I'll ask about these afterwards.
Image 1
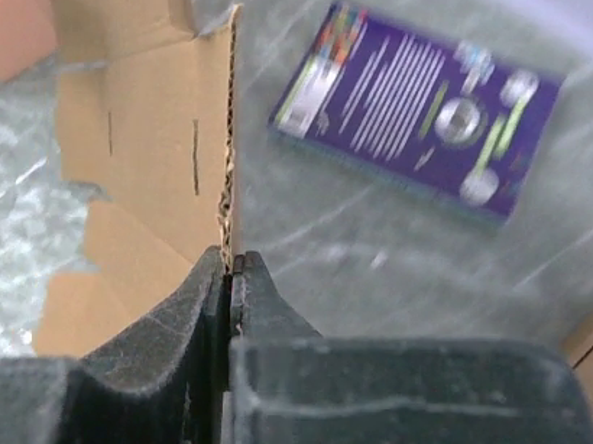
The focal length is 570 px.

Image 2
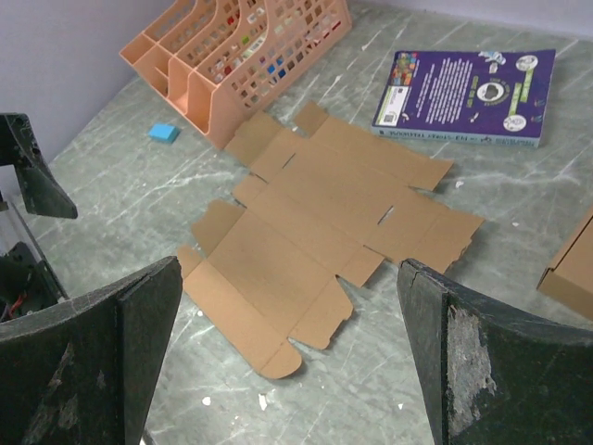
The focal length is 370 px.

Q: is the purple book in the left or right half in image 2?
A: right
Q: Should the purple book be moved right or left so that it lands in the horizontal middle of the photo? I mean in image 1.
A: left
